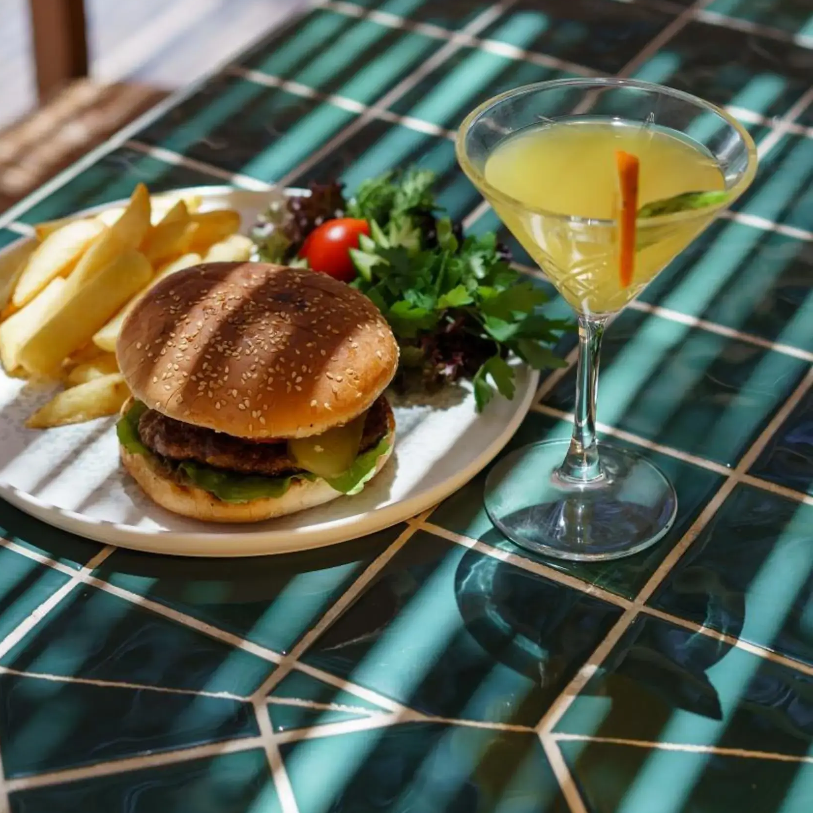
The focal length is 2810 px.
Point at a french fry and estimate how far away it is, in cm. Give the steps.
Pixel: (82, 313)
Edges: (25, 369), (143, 256)
Size in the image = sqrt((143 - 25)^2 + (369 - 256)^2) = 163 px
Real size: about 7.0 cm
Depth = focal length * real size / size in the image = 2810 * 7.0 / 163 = 120.7 cm
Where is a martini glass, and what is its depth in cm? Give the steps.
Pixel: (595, 278)
Edges: (573, 561), (608, 83)
Size in the image = sqrt((608 - 573)^2 + (561 - 83)^2) = 479 px
Real size: about 19.2 cm
Depth = focal length * real size / size in the image = 2810 * 19.2 / 479 = 112.6 cm
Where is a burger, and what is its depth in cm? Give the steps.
Pixel: (253, 391)
Edges: (124, 409), (391, 377)
Size in the image = sqrt((391 - 124)^2 + (409 - 377)^2) = 269 px
Real size: about 10.8 cm
Depth = focal length * real size / size in the image = 2810 * 10.8 / 269 = 112.8 cm
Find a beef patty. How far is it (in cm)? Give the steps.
Pixel: (240, 449)
Edges: (143, 443), (390, 428)
Size in the image = sqrt((390 - 143)^2 + (443 - 428)^2) = 247 px
Real size: about 9.9 cm
Depth = focal length * real size / size in the image = 2810 * 9.9 / 247 = 112.6 cm
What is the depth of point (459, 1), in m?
1.563
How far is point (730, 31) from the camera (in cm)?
152.4
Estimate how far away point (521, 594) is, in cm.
110.3
